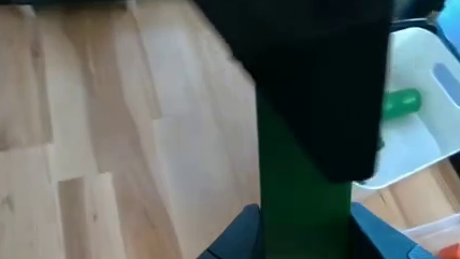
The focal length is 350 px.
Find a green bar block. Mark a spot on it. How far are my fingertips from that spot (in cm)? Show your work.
Where the fingertips would meet: pixel (299, 219), depth ≈ 10.9 cm
Green bar block: pixel (303, 240), depth ≈ 9.6 cm
Ahead = object depth - fingertip depth = 9.6 - 10.9 = -1.3 cm
Right of the fingertips ≈ 0.0 cm
Down from the fingertips ≈ 0.4 cm
Total distance = sqrt(ahead^2 + right^2 + down^2) = sqrt((-1.3)^2 + 0.0^2 + 0.4^2) = 1.4 cm
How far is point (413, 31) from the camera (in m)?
0.390
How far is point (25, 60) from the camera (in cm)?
35.1
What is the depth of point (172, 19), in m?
0.420
